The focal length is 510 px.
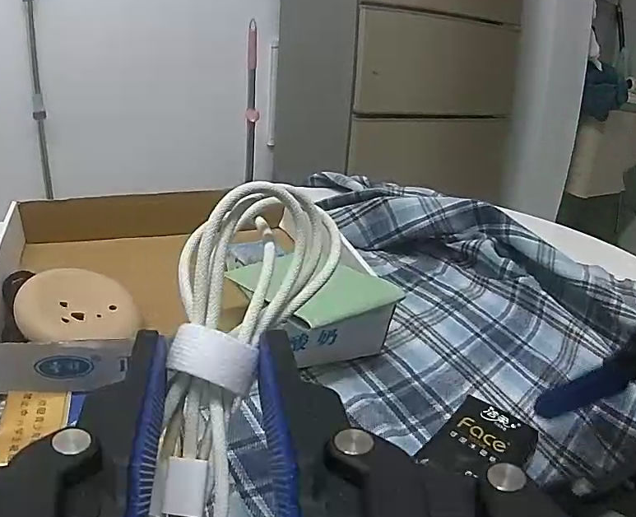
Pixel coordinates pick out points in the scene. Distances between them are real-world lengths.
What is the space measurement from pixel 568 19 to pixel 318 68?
89.6 cm

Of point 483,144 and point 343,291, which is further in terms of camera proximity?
point 483,144

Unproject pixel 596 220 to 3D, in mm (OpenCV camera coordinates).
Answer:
(1334, -146, 2130)

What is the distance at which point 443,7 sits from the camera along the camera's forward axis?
1059 millimetres

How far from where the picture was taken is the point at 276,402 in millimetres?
93

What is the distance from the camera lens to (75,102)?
122.6 cm

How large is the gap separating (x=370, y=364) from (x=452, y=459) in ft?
0.328

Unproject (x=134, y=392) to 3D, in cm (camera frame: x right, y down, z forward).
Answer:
(-3.4, 2.6, 9.0)

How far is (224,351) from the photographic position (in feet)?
0.379

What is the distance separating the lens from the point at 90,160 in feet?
4.332

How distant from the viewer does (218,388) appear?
0.117 m

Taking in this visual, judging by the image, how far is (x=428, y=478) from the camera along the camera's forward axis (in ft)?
0.254

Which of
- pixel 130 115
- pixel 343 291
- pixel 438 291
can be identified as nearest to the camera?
pixel 343 291

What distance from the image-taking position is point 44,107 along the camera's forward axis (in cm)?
118.9

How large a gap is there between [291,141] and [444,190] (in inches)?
18.20

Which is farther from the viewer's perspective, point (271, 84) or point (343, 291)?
point (271, 84)

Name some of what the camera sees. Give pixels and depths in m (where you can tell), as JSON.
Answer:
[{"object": "green cloth", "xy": [333, 296]}, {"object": "coiled white cable", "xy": [247, 268]}, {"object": "open cardboard box", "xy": [47, 360], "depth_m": 0.228}]

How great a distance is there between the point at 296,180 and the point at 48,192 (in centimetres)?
72.7
